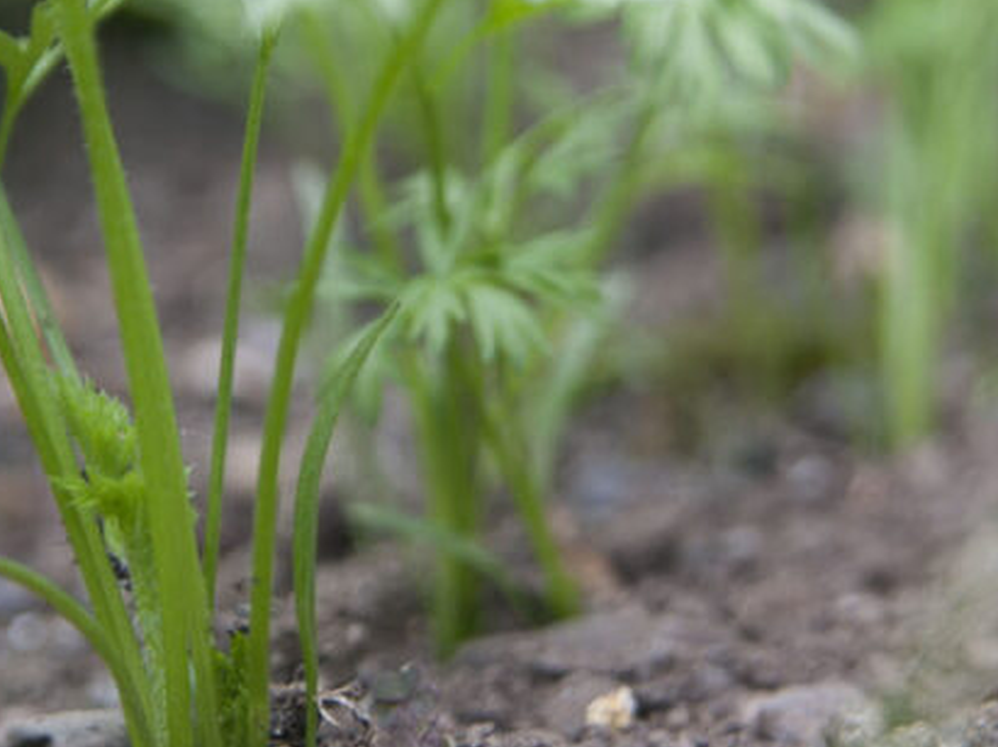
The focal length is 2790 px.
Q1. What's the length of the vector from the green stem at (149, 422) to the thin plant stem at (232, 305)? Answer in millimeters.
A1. Approx. 12 millimeters.

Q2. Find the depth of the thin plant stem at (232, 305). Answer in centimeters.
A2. Approx. 22.8 centimeters.

